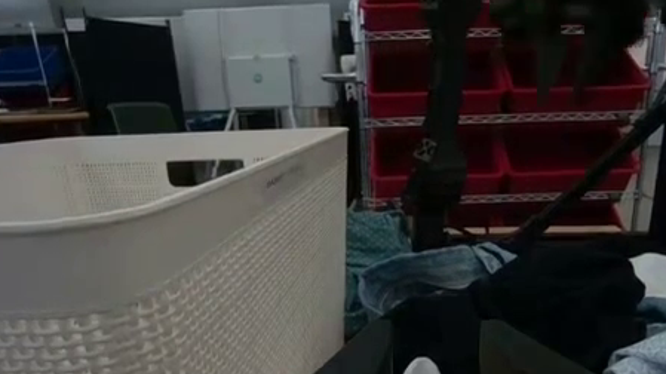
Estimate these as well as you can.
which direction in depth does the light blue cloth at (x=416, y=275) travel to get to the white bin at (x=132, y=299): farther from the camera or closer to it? Closer.
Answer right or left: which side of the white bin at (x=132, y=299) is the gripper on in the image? Right.
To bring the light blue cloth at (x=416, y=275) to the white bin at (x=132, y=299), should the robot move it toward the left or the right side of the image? Left.
